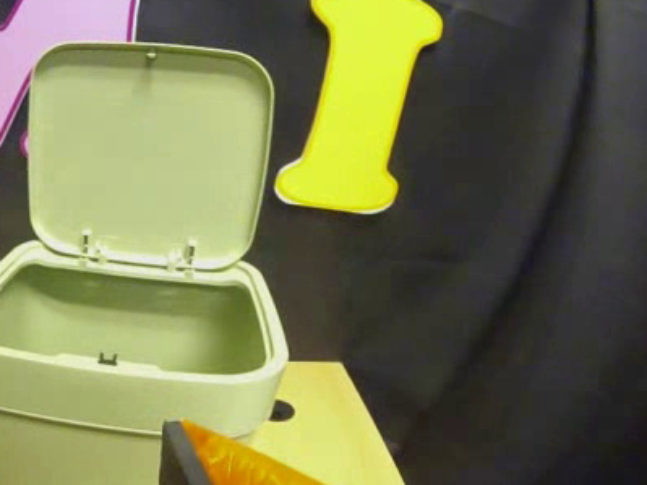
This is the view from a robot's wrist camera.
The camera depth at the surface at (x=0, y=185) is 50.1 cm.
The bin near (x=119, y=424) lies at roughly 24.3 cm from the camera.
Of the surface at (x=326, y=185) and the surface at (x=162, y=30), nearest the camera position is the surface at (x=162, y=30).
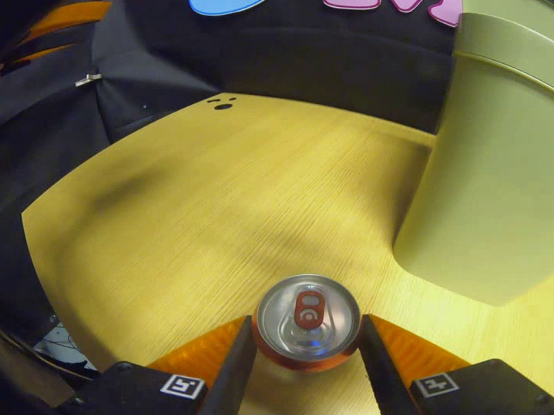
The camera depth at the surface at (x=434, y=329) is 17.0 cm.
The pop can near (x=306, y=322) lies at roughly 11.5 cm from the camera.
Of the surface at (x=341, y=185) and the surface at (x=293, y=34), nearest the camera position is the surface at (x=341, y=185).
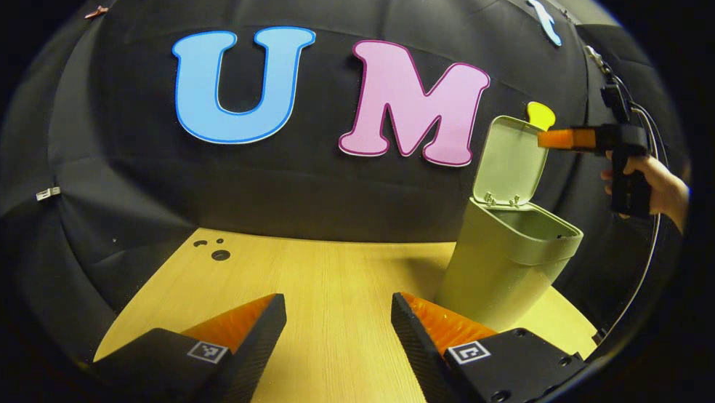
The camera depth at the surface at (x=167, y=87) is 33.3 cm.
The tall pale-green plastic garbage bin near (x=502, y=268) lies at roughly 29.5 cm from the camera.
Of the surface at (x=234, y=358) and the surface at (x=182, y=135), nearest the camera position is the surface at (x=234, y=358).
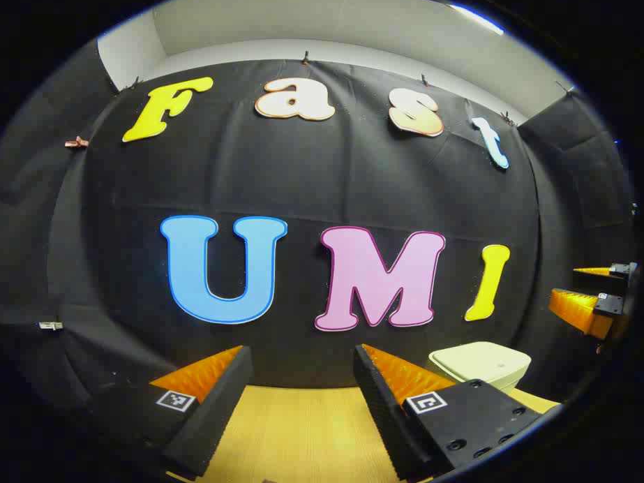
The camera depth at the surface at (x=355, y=203) is 56.1 cm.
The surface at (x=333, y=258) lies at roughly 54.2 cm from the camera.
